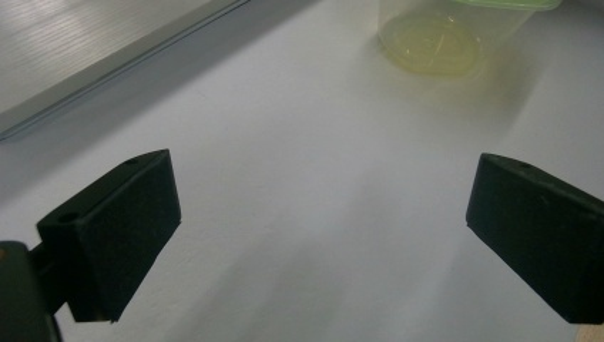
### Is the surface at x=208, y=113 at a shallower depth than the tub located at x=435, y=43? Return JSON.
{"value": true}

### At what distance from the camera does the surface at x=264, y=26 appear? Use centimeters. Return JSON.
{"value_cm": 22.9}

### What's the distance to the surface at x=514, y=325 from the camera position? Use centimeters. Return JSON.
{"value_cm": 12.3}

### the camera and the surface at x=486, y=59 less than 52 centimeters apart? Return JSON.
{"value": true}

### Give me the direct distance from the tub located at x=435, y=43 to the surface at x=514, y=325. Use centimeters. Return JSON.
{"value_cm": 18.4}

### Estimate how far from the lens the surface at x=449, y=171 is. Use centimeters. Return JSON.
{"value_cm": 16.3}

